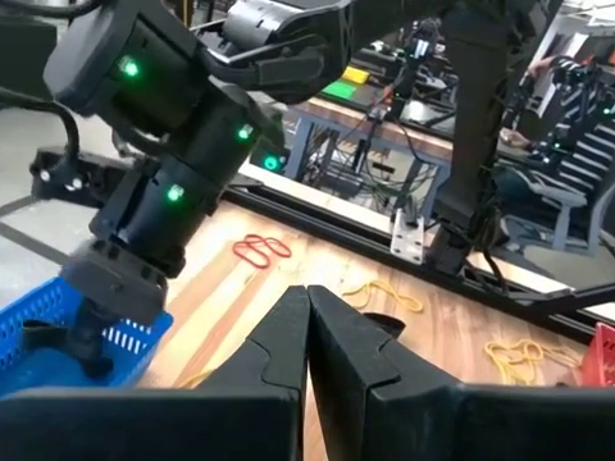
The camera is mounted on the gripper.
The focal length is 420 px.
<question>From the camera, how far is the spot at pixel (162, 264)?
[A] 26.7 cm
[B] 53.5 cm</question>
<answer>[A]</answer>
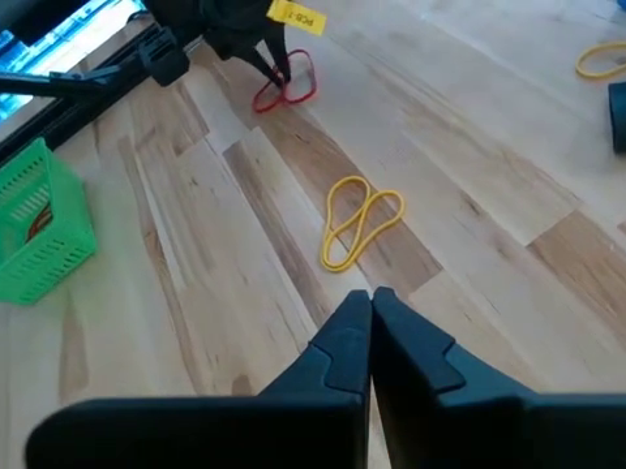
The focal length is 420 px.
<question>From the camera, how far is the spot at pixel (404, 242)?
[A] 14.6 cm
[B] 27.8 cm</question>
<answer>[B]</answer>
